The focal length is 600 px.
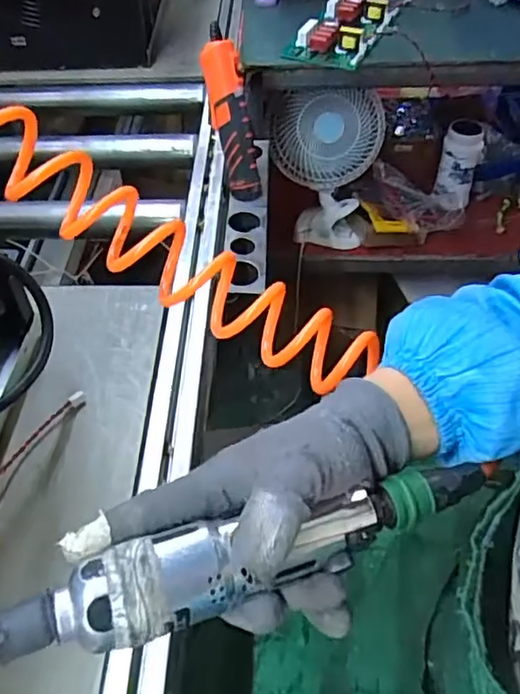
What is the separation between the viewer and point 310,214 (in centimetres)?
116.7

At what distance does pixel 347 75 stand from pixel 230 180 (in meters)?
0.285

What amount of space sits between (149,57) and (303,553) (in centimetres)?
82.9

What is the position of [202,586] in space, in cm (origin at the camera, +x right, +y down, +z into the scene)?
(-2.6, 10.5, 28.1)

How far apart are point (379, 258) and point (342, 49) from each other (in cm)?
44.0

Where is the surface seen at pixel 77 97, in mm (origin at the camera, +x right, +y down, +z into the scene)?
(-284, -388, 871)

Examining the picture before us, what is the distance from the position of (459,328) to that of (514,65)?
27.29 inches

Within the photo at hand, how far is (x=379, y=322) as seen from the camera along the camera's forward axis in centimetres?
128.4

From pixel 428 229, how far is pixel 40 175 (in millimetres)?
898

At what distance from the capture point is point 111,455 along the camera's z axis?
511mm

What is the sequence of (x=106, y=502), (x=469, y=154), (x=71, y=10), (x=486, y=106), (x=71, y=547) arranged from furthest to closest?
(x=486, y=106) → (x=469, y=154) → (x=71, y=10) → (x=106, y=502) → (x=71, y=547)

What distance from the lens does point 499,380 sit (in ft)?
1.108

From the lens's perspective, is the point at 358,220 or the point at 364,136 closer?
the point at 364,136

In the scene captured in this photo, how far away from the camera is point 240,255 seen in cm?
67.2

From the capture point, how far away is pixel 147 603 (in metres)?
0.271

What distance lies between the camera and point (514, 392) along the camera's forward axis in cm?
33.7

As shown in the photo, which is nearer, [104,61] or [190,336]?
[190,336]

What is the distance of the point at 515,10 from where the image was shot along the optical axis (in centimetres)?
92.7

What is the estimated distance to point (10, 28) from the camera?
0.822 meters

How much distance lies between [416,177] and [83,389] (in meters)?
0.983

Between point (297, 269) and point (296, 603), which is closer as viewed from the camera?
point (296, 603)

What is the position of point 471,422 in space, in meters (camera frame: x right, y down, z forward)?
(0.118, 0.040, 0.351)

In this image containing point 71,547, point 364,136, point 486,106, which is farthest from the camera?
point 486,106
